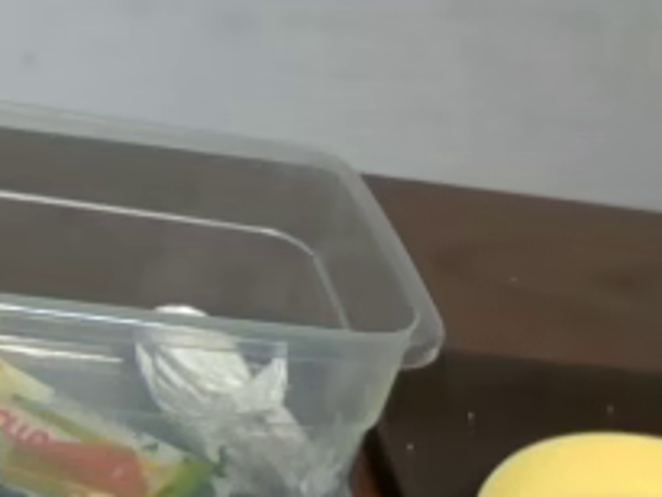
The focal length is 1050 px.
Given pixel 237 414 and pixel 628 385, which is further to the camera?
pixel 628 385

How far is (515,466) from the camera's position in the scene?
15.30 inches

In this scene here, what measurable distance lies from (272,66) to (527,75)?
0.154 meters

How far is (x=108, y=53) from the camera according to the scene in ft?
1.902

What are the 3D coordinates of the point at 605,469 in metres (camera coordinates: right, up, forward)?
(0.102, -0.084, 0.413)

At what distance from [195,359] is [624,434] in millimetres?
220

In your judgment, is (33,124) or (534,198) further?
(534,198)

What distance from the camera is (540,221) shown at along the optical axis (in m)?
0.660

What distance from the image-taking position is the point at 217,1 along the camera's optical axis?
58.3 cm

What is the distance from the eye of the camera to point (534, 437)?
0.440 metres

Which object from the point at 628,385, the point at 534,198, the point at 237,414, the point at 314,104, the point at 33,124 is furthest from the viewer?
the point at 534,198

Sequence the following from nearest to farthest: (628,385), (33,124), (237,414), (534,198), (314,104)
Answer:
(237,414) → (33,124) → (628,385) → (314,104) → (534,198)

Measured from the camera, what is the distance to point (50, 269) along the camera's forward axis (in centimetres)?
37.7

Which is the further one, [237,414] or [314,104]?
[314,104]

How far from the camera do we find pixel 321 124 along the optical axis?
63.3 cm

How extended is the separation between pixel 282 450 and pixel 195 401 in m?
0.033

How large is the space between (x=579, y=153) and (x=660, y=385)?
226 millimetres

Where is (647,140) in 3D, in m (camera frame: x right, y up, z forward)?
(0.192, 0.066, 0.696)

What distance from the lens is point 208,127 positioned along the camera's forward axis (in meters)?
0.616

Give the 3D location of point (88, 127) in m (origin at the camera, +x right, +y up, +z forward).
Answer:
(-0.085, 0.042, 0.361)

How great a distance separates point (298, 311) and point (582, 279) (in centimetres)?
26.9

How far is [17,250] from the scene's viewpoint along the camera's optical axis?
14.59 inches

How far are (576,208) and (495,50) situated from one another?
0.122m
